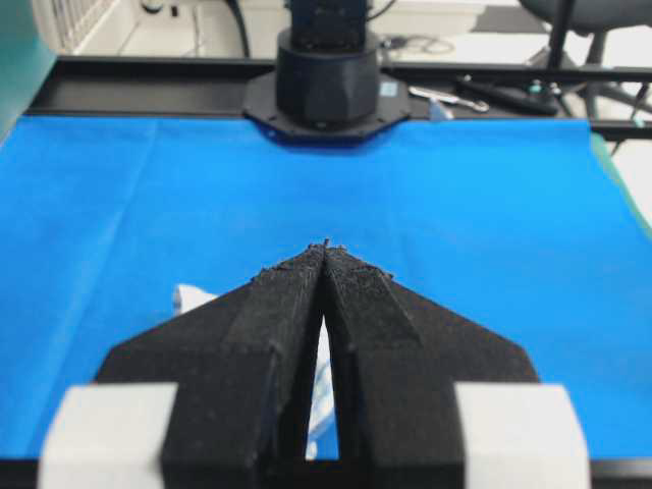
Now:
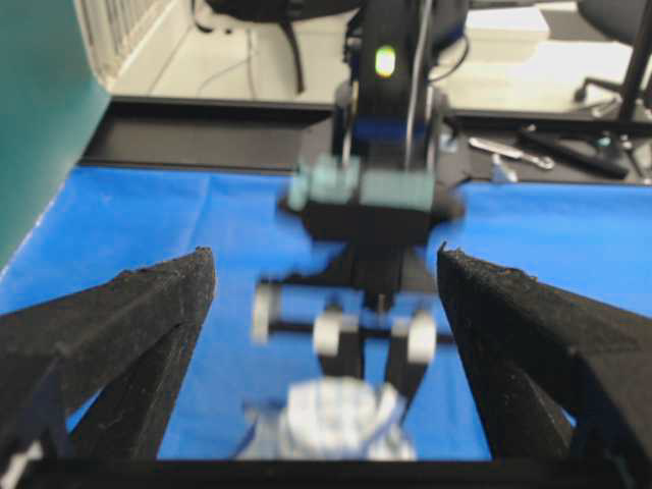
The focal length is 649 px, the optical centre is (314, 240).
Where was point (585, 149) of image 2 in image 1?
[517, 94]
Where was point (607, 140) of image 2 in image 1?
[538, 87]
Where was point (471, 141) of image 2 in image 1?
[411, 89]
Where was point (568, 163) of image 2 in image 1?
[502, 106]
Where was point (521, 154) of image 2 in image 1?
[457, 99]
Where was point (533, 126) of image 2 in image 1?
[469, 76]
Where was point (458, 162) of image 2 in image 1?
[398, 104]
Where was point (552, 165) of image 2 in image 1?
[487, 108]
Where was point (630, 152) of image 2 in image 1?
[559, 96]
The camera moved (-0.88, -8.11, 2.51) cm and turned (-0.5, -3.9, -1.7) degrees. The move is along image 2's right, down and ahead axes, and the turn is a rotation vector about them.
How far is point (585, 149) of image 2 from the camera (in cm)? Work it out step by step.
In image 1: (517, 94)
Lens distortion: small
Without the rotation = (517, 94) rotated by (0.5, 3.9, 1.7) degrees = (572, 91)
Parallax in y = 91 - 149 = -58 px
Pixels from centre = 91 - 240 = -149 px
Depth = (focal length · move down - pixels from centre · move ahead) / parallax = (649 · (-8.11) - (-149) · 2.51) / (-58) = (-5263.39 - (-373.99)) / (-58) = -4889.4 / (-58) = 84.3 cm
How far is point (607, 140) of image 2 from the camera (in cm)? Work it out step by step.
In image 1: (538, 87)
Lens distortion: small
Without the rotation = (538, 87) rotated by (0.5, 3.9, 1.7) degrees = (594, 84)
Parallax in y = 84 - 140 = -56 px
Pixels from centre = 84 - 240 = -156 px
Depth = (focal length · move down - pixels from centre · move ahead) / parallax = (649 · (-8.11) - (-156) · 2.51) / (-56) = (-5263.39 - (-391.56)) / (-56) = -4871.83 / (-56) = 87.0 cm
